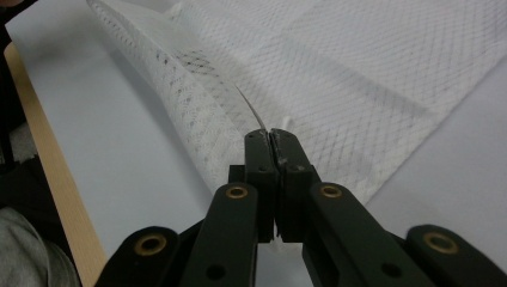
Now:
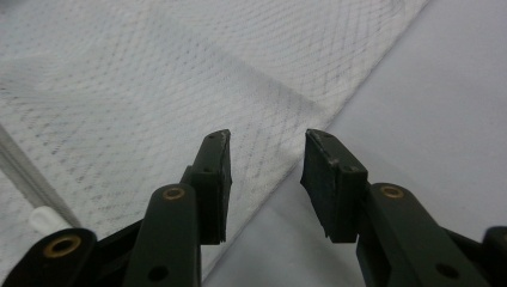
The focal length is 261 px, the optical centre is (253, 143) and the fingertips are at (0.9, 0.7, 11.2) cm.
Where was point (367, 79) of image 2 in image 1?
[471, 94]
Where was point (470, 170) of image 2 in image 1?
out of view
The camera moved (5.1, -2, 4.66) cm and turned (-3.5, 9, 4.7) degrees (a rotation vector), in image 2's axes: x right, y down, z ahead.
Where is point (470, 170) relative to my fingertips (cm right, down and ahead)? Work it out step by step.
In image 1: out of view, so can't triangulate
Estimated depth ≈ 11.2 cm
Right of the camera = (x − centre x) × depth / focal length = (470 − 253) × 11.2 / 261 = 9.3 cm
Down from the camera = (y − centre y) × depth / focal length = (170 − 143) × 11.2 / 261 = 1.2 cm
Offset = (right, down, depth) − fingertips = (9.3, 1.2, 11.2) − (0.9, 0.7, 11.2) = (8.4, 0.5, 0.0) cm
Between the fingers? no
